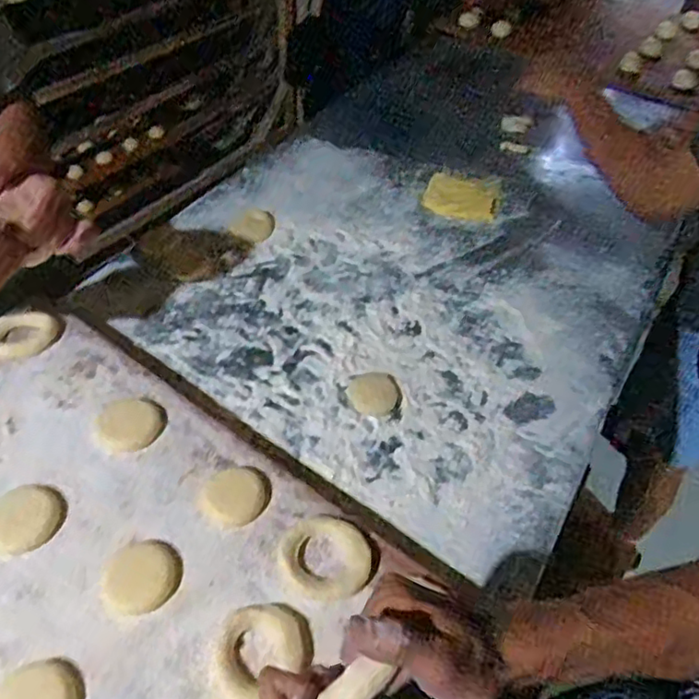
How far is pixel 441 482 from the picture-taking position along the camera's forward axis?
2.065 ft

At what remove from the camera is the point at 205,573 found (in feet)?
1.703

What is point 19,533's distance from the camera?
1.739 ft

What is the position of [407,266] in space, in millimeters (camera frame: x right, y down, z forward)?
(78, -115, 834)

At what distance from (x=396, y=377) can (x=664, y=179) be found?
0.417m

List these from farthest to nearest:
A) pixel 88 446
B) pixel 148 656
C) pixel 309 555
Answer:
pixel 88 446
pixel 309 555
pixel 148 656

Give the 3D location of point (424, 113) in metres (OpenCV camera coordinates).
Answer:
(0.129, -0.407, 1.042)

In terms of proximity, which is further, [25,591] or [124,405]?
[124,405]

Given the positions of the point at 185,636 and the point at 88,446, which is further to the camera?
the point at 88,446

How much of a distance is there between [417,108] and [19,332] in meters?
0.722

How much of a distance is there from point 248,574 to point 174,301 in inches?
15.12

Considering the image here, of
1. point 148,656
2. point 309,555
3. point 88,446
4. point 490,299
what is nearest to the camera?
point 148,656

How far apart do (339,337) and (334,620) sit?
33.4cm

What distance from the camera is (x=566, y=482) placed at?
63.0 cm

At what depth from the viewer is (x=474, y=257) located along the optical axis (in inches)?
33.61

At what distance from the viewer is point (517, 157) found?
40.26 inches

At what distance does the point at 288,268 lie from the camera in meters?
0.826

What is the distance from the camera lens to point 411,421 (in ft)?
2.221

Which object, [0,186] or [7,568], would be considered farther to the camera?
[0,186]

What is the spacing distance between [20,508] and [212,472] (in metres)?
0.170

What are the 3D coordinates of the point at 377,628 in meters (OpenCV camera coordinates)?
(0.015, 0.149, 0.339)

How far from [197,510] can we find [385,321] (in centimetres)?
33.2

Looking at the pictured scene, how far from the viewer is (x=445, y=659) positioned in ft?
1.114
